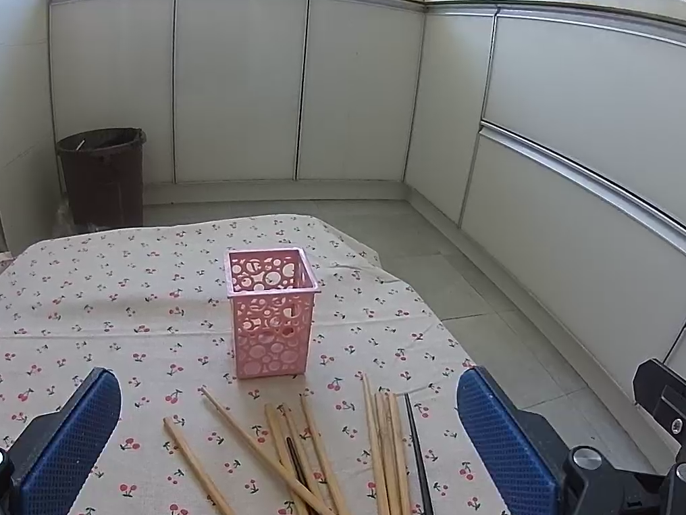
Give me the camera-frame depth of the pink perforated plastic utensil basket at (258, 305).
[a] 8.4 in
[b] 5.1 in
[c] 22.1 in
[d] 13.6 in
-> d
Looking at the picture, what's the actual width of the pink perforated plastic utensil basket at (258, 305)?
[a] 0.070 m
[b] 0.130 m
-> a
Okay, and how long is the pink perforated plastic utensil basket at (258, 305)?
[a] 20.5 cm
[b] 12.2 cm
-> b
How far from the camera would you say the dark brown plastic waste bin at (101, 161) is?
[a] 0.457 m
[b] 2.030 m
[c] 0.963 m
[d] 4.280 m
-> c
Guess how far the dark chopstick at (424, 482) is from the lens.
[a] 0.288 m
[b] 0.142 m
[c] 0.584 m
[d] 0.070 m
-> a
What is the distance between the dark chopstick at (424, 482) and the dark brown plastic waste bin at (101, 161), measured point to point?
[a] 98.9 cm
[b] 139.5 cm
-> a
